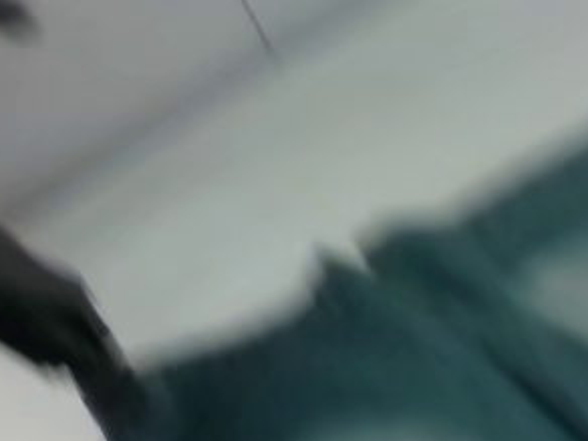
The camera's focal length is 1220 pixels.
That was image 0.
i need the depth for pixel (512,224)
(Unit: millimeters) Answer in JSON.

{"result_mm": 559}

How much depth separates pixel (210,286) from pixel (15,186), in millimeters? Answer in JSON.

{"result_mm": 246}

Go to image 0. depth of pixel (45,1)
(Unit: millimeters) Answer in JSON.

{"result_mm": 862}

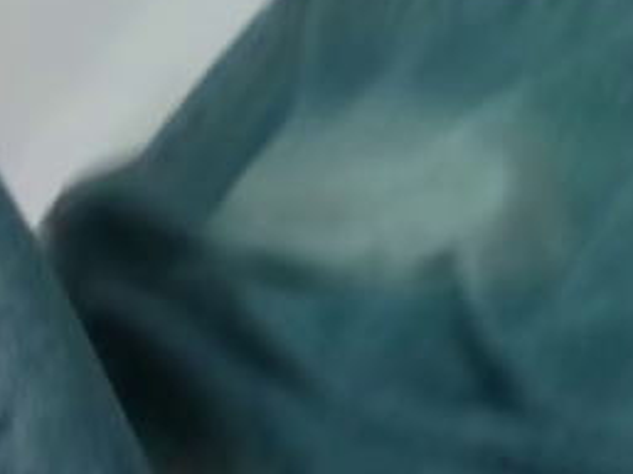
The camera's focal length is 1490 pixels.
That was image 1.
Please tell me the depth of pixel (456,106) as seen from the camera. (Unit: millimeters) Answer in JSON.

{"result_mm": 482}

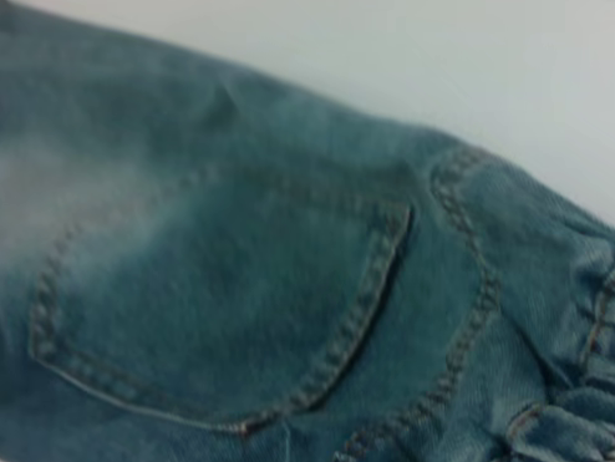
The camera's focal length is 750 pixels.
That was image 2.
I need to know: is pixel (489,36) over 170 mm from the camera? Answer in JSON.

{"result": true}

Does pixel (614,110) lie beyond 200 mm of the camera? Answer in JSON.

{"result": true}

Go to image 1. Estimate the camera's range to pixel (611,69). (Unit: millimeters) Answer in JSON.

{"result_mm": 441}

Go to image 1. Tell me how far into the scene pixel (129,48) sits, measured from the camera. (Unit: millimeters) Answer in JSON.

{"result_mm": 699}

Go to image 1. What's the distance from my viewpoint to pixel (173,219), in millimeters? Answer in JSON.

{"result_mm": 534}

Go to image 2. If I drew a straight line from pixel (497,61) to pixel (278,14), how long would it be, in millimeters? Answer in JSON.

{"result_mm": 126}

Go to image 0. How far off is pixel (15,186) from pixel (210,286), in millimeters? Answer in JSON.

{"result_mm": 300}

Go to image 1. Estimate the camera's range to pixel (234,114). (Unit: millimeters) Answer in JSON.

{"result_mm": 570}

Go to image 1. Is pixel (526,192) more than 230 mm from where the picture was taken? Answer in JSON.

{"result": true}

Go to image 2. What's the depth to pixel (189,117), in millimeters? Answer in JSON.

{"result_mm": 339}

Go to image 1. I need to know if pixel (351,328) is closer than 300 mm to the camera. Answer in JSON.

{"result": false}

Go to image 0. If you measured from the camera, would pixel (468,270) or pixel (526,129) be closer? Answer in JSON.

{"result": "pixel (468,270)"}

